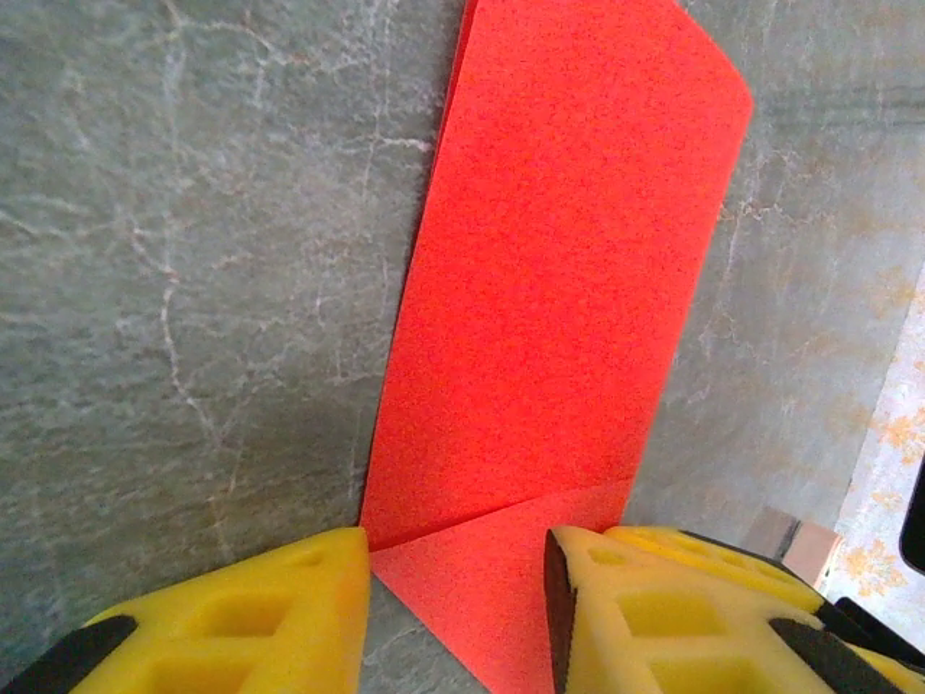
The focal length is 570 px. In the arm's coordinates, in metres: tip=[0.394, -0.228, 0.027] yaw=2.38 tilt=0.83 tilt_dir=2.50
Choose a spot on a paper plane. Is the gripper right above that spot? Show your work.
Paper plane: at (564, 260)
Going straight down, the gripper lands at: (412, 526)
Gap right in the image: about 0.040 m
Gap up in the image: about 0.042 m
Image right, in the arm's axes = (cos(yaw), sin(yaw)) = (cos(2.38), sin(2.38)) = (-0.724, 0.690)
Image up, in the arm's axes = (-sin(yaw), cos(yaw)) = (-0.690, -0.724)
Move = gap right * image right + gap up * image up = 0.040 * (-0.724, 0.690) + 0.042 * (-0.690, -0.724) = (-0.058, -0.003) m
Target = tip + move = (0.394, -0.228) + (-0.058, -0.003) = (0.336, -0.231) m
Length of the move = sqrt((-0.058)^2 + (-0.003)^2) = 0.058 m
Lined up (within 0.02 m)? 0.058 >= 0.02, so no
